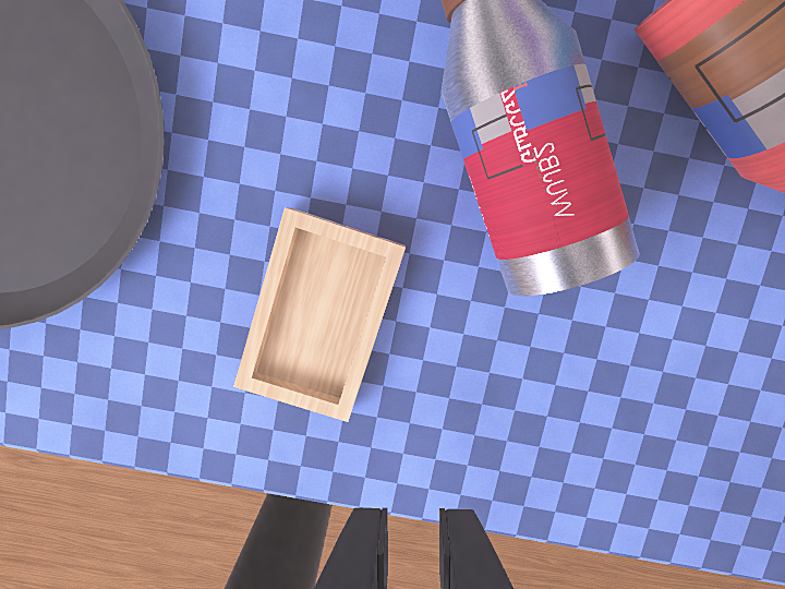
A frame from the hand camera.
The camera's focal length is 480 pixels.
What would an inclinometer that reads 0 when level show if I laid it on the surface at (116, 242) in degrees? 29
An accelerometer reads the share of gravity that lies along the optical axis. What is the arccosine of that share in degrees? 10
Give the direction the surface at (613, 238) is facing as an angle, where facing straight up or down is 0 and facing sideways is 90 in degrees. 25
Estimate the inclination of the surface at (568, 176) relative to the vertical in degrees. 87
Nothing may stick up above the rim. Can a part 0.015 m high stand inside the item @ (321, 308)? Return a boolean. false
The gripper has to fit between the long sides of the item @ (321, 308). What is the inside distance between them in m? 0.040
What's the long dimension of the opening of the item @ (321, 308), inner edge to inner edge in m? 0.069
